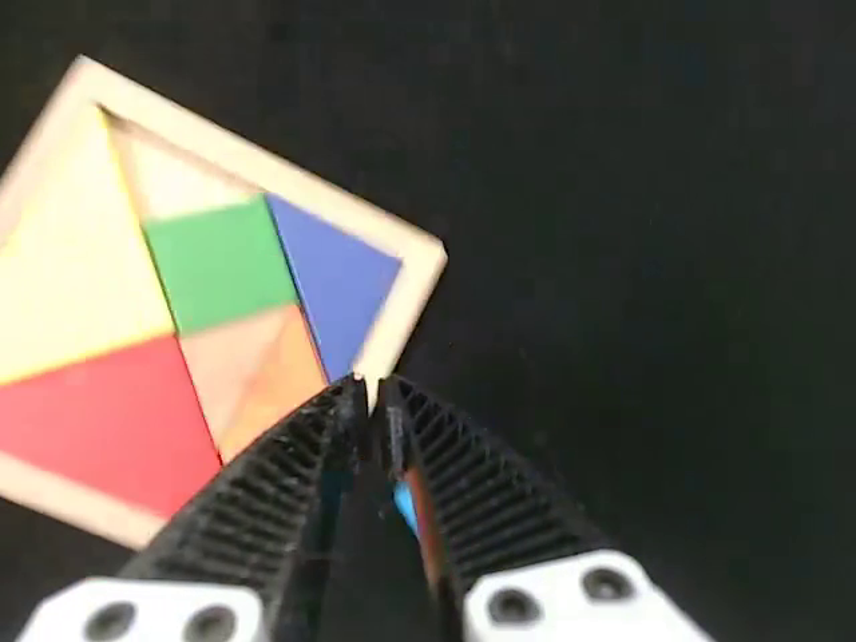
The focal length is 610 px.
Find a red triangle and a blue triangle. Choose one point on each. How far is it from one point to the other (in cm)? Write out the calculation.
Red triangle: pixel (109, 428), depth ≈ 17.5 cm
Blue triangle: pixel (341, 281), depth ≈ 19.2 cm
Offset across the image ≈ 7.7 cm
Depth offset = 19.2 - 17.5 = 1.7 cm
Straight-line distance = √(offset across the image² + depth offset²) = √(7.7² + 1.7²) = 7.9 cm
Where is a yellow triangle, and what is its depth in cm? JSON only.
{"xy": [60, 281], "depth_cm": 17.3}
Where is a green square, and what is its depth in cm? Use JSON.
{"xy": [221, 261], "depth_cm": 18.7}
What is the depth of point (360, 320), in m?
0.193
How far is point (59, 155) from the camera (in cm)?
17.5
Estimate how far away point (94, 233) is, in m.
0.176
